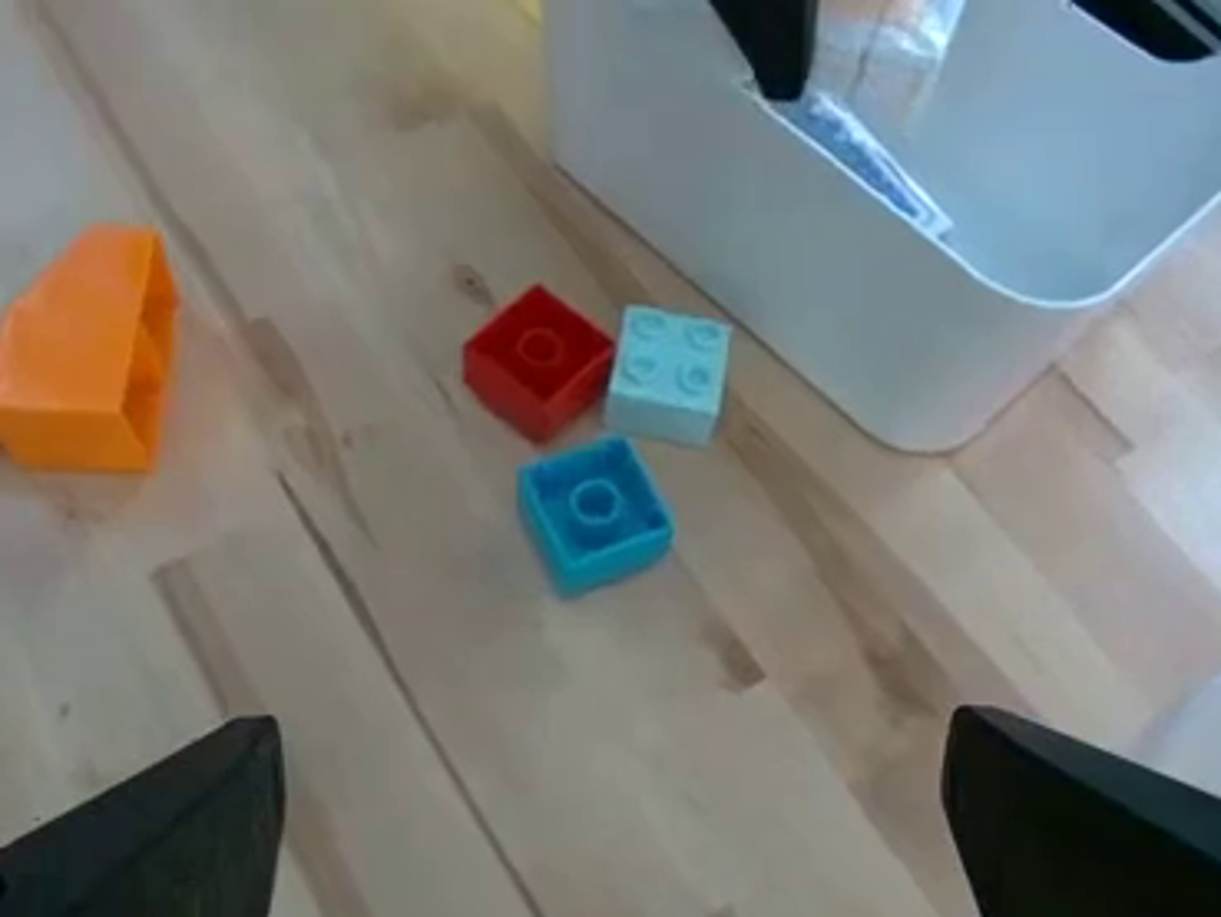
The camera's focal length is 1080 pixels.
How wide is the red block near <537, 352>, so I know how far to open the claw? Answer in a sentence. I'd estimate 3.7 centimeters.
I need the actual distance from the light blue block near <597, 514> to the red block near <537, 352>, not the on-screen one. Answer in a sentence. I get 5.4 centimeters.
